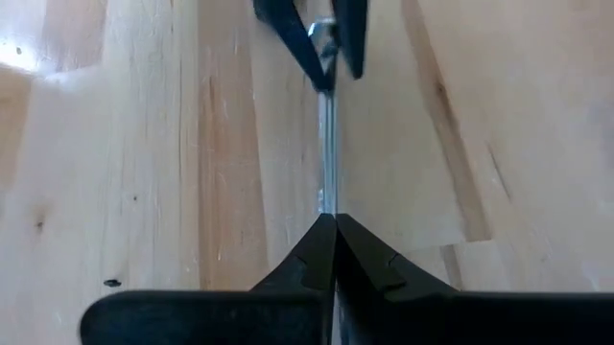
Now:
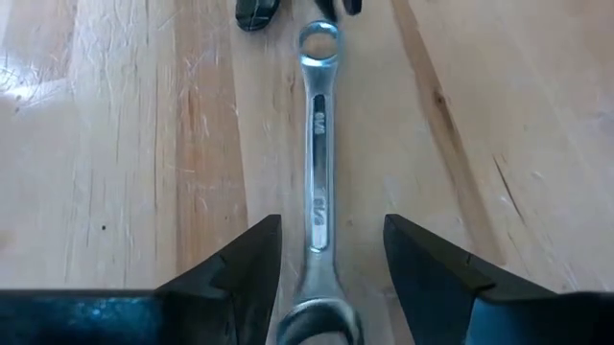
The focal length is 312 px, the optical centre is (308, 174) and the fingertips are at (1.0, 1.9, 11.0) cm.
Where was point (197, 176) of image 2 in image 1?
[217, 154]
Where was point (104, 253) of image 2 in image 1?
[135, 221]
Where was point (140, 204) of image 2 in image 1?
[166, 177]
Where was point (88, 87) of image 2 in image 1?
[119, 73]
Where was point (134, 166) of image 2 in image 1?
[161, 144]
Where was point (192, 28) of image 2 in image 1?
[213, 18]
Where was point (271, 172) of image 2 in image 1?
[283, 152]
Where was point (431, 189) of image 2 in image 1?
[427, 171]
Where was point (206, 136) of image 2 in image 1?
[226, 118]
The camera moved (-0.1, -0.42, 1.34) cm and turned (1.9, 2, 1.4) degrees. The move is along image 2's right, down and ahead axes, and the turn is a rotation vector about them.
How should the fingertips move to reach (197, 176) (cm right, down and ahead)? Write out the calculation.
In image 1: (217, 154)
Lens distortion: small
Corrected for the turn = (217, 154) rotated by (-1.9, -2, -1.4) degrees = (205, 167)
Disparity in y = 167 - 176 = -9 px, too small to triangulate
Depth by eye ~ 12.9 cm
Right of the camera = (x - centre x) * depth / focal length = (197 - 308) * 12.9 / 312 = -4.6 cm
Down from the camera = (y - centre y) * depth / focal length = (176 - 174) * 12.9 / 312 = 0.1 cm
Offset = (right, down, depth) - fingertips = (-4.6, 0.1, 12.9) - (1.0, 1.9, 11.0) = (-5.6, -1.8, 1.9) cm
If I closed now, would that point be between the fingertips? no
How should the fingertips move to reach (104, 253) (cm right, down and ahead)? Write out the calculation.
In image 1: (135, 221)
Lens distortion: small
Corrected for the turn = (135, 221) rotated by (-1.9, -2, -1.4) degrees = (121, 237)
Disparity in x = 121 - 104 = 17 px
Pixels from centre = 121 - 308 = -187 px
Depth = (focal length * move right - pixels from centre * move ahead) / disparity = (312 * (-0.1) - (-187) * 1.34) / 17 = (-31.2 - (-250.58)) / 17 = 219.38 / 17 = 12.9 cm
Right of the camera ~ -8.6 cm
Down from the camera ~ 3.3 cm
Offset = (right, down, depth) - fingertips = (-8.6, 3.3, 12.9) - (1.0, 1.9, 11.0) = (-9.6, 1.4, 1.9) cm
If I closed now, would that point be between the fingertips? no
